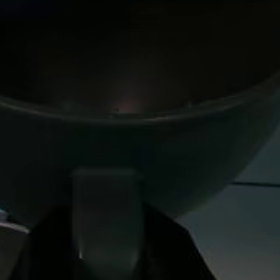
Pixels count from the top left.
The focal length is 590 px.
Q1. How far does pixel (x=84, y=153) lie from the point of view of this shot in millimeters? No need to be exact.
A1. roughly 102 mm

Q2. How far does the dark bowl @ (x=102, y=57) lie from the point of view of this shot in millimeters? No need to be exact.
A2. roughly 190 mm

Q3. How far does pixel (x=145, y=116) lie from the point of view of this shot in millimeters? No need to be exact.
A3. roughly 99 mm

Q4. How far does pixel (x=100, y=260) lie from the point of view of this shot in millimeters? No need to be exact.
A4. roughly 88 mm

